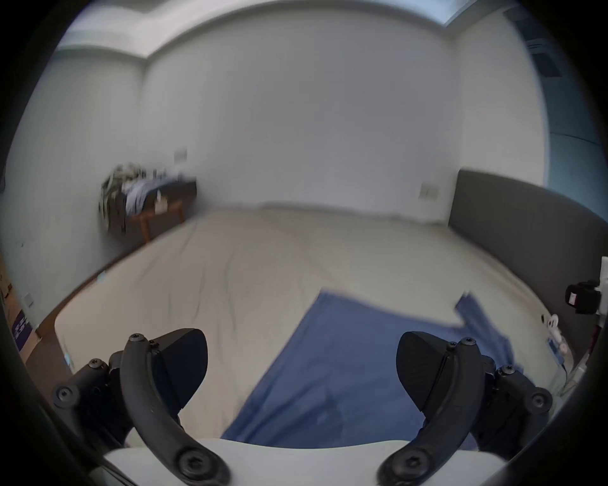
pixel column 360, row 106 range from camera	40.0 in
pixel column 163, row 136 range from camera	48.1 in
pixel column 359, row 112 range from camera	40.9 in
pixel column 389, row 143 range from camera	43.3 in
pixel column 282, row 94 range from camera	40.9 in
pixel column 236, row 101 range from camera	42.5 in
